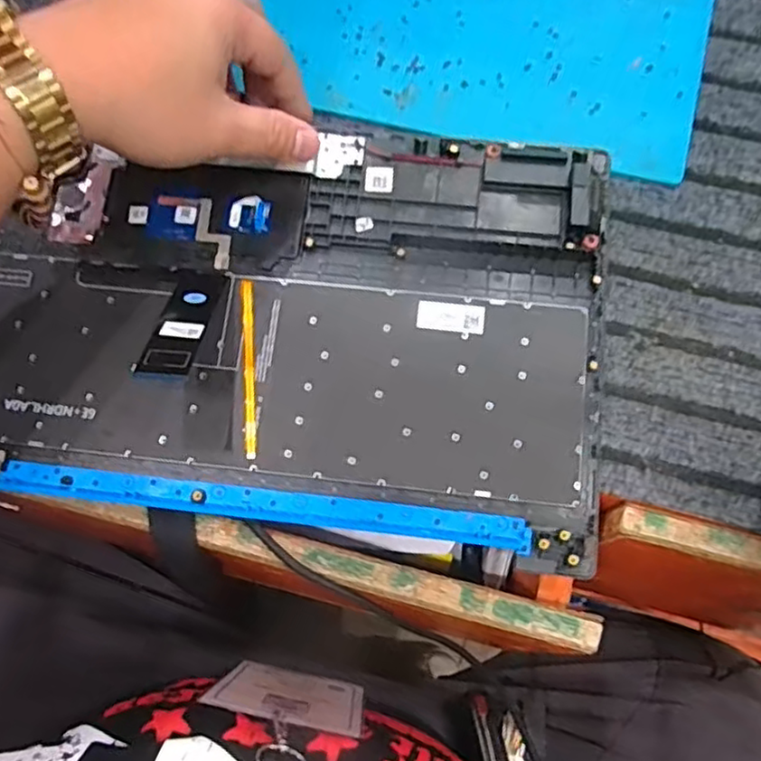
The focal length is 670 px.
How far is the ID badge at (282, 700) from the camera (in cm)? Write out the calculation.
Endpoints: (201, 697), (362, 731)
Physical span ≈ 10.8 cm
Span in pixels = √((362 - 201)² + (731 - 697)²) = 165 px
Depth = focal length · physical span / span in pixels = 670 · 10.8 / 165 = 43.9 cm
